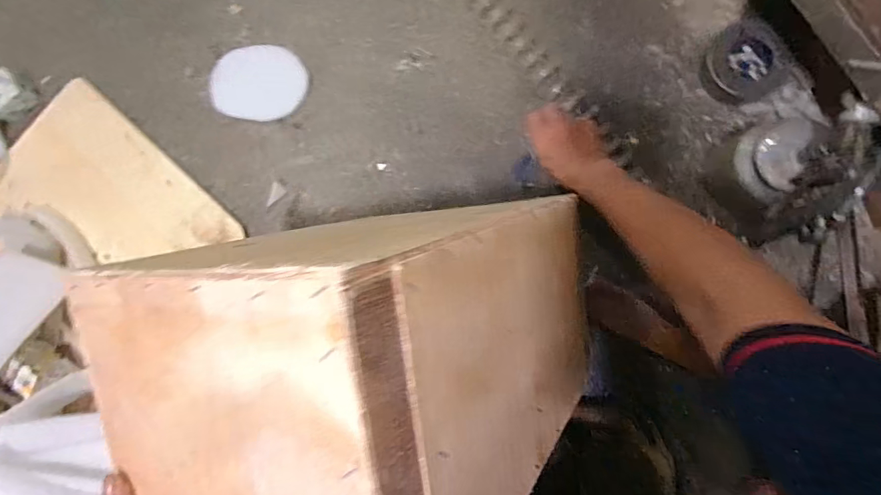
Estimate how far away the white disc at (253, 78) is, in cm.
66.9
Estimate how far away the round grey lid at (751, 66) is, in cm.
56.0
